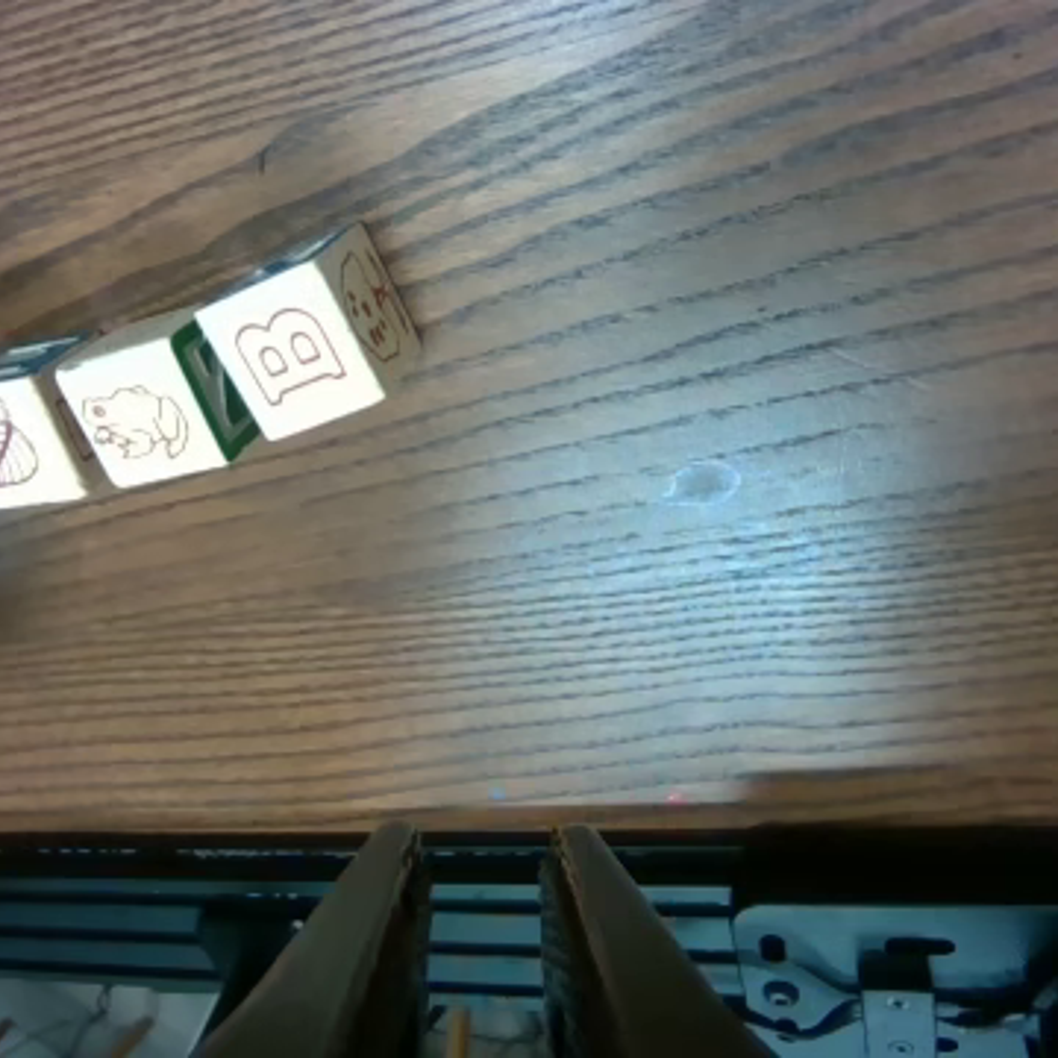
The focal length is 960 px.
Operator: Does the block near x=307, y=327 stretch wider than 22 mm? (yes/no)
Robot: yes
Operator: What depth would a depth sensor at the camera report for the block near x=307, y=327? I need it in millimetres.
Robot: 183
